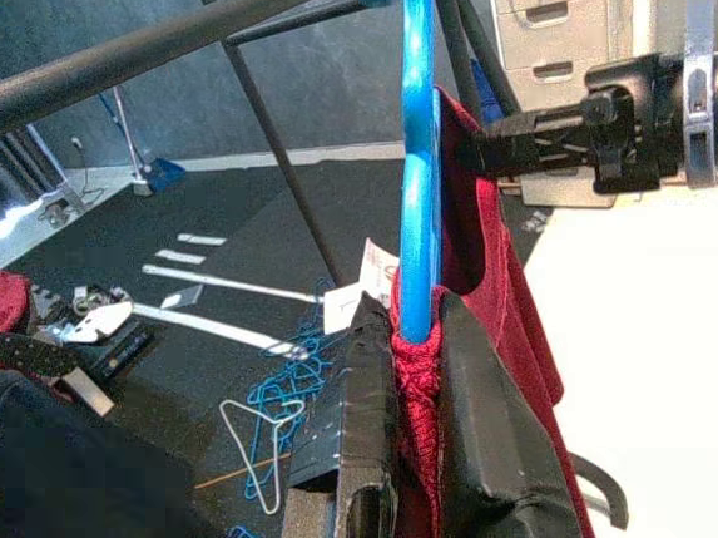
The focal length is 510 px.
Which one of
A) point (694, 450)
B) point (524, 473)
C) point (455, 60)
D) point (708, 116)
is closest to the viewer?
point (524, 473)

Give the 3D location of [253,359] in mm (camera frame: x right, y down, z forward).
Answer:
(-274, 235, 1314)

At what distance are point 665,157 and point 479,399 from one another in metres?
0.218

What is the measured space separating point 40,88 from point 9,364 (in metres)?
0.963

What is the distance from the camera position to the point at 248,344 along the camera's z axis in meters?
1.368

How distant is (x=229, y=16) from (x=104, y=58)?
0.280ft

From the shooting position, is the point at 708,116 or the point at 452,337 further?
the point at 708,116

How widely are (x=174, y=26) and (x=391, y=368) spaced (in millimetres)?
265

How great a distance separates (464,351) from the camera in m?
0.077

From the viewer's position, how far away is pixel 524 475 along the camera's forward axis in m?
0.061

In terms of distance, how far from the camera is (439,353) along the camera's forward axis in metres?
0.082

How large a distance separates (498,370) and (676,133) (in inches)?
8.20

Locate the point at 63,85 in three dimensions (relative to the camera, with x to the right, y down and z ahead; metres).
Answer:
(-0.135, -0.084, 0.228)

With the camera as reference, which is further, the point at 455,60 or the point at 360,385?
the point at 455,60

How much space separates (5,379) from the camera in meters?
0.323

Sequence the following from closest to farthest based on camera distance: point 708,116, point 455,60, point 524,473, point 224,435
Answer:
point 524,473, point 708,116, point 455,60, point 224,435

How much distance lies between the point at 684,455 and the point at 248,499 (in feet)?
2.658

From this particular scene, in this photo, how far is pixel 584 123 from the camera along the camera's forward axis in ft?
0.781

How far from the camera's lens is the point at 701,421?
3.017 feet

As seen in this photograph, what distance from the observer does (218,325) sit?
147.1 cm

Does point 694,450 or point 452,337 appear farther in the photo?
point 694,450

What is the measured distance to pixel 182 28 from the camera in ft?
0.901

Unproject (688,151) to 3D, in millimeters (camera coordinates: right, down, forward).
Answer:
(146, -52, 226)
